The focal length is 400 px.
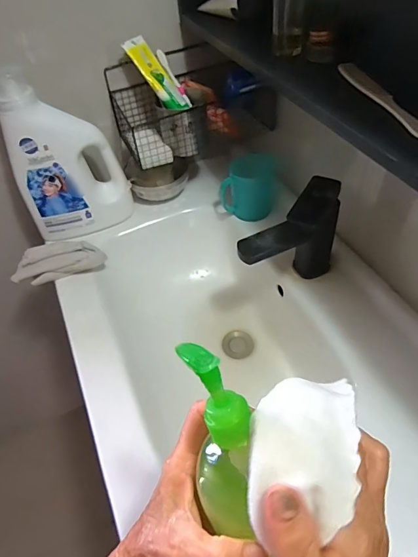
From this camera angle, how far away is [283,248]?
58.2cm

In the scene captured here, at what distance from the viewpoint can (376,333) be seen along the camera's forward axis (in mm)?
611

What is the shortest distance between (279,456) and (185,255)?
2.004 feet

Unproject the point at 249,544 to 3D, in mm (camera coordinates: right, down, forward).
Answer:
(23, 146, 220)

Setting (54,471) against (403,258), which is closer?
(403,258)

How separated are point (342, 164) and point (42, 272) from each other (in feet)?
1.802

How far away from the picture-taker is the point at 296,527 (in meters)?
0.191

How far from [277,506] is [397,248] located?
54.7cm

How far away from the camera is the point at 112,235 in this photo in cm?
75.6

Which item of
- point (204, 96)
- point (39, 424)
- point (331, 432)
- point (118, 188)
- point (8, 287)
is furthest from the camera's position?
point (39, 424)

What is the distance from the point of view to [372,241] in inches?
26.22

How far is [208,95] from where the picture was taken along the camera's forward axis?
701mm

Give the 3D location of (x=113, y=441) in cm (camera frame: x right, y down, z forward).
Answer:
(-12.3, 21.1, 51.3)

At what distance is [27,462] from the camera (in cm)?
137.8

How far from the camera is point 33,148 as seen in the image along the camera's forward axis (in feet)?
2.114

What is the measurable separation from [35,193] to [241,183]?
14.42 inches

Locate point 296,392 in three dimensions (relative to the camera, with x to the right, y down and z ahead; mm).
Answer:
(55, 71, 249)

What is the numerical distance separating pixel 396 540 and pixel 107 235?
629 mm

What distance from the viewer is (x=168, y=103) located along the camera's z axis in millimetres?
711

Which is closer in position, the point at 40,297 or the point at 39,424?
the point at 40,297

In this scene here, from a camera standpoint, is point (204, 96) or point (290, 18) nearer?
point (290, 18)

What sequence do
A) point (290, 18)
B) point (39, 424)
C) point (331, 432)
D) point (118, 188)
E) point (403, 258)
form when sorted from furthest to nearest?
point (39, 424)
point (118, 188)
point (403, 258)
point (290, 18)
point (331, 432)

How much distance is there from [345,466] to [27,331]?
108.1 cm
